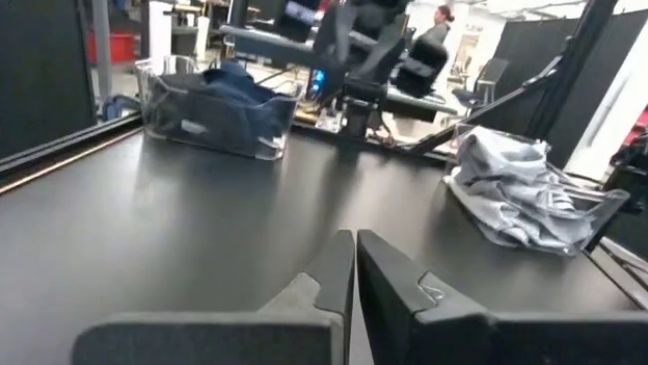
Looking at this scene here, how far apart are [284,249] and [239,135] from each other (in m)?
0.260

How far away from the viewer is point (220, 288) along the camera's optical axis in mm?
304

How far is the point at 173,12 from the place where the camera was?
132.62 inches

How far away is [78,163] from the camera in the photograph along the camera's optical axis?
44.6 centimetres

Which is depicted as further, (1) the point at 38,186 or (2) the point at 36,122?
(2) the point at 36,122

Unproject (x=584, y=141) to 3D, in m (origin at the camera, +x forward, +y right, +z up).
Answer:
(3.244, 2.535, 0.394)

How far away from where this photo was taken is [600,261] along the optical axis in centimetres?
49.7

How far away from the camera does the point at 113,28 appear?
3.125m

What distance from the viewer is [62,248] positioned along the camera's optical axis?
309 millimetres

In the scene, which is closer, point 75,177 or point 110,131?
point 75,177

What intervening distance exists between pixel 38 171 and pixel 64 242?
0.525ft

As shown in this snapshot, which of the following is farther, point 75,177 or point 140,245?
point 75,177

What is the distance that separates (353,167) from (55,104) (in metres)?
1.787

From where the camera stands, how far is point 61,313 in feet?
0.819

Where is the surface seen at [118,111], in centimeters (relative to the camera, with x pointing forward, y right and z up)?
(60.1, -36.8, 12.7)

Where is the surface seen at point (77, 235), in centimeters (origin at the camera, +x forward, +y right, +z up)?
(32.7, -24.2, -5.2)

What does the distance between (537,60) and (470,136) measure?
132.17 inches

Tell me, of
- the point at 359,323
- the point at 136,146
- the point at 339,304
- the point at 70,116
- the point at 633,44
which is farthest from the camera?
the point at 633,44

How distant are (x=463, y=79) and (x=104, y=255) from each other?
4.635 meters

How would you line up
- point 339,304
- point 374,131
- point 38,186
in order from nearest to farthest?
point 339,304 → point 38,186 → point 374,131

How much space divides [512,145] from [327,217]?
0.330m

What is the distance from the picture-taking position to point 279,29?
0.360m

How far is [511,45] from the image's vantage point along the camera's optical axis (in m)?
3.765
